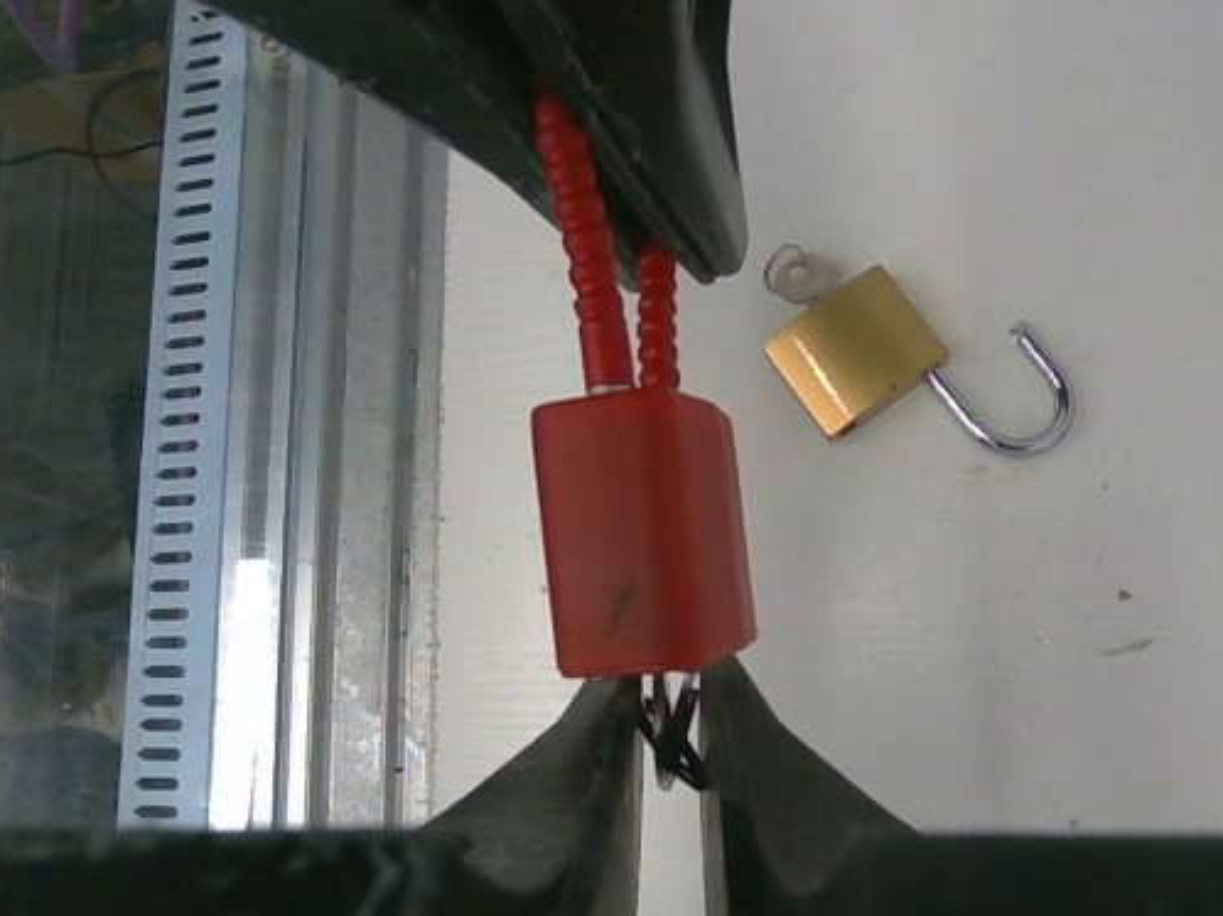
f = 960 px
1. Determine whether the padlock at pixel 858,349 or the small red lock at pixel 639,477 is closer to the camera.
the small red lock
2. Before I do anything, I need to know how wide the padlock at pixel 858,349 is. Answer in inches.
1.8 in
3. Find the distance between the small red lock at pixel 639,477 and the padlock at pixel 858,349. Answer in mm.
223 mm
